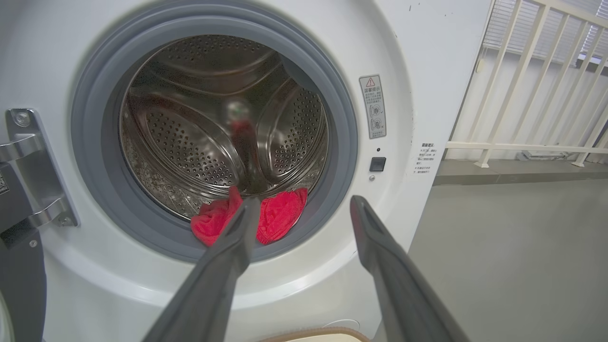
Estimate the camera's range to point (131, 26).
Roughly 0.200 m.
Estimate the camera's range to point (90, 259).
Roughly 0.298 m.
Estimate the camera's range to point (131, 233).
Roughly 0.292 m.
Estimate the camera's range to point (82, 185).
Roughly 0.261 m.
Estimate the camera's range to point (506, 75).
Roughly 1.287 m.
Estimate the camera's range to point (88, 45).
Roughly 0.203 m.
